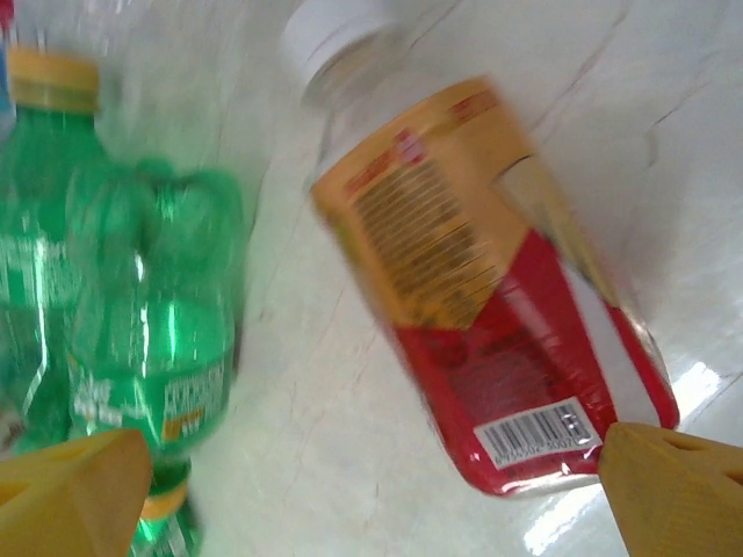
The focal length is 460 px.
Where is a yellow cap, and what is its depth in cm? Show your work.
Location: (48, 80)
Endpoints: (48, 109), (56, 54)
Span in pixels = sqrt((56 - 48)^2 + (109 - 54)^2) = 56 px
True span ≈ 1.9 cm
Depth = focal length * true span / span in pixels = 460 * 1.9 / 56 = 15.6 cm
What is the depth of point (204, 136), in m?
0.189
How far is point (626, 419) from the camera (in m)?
0.091
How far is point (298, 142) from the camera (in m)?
0.171
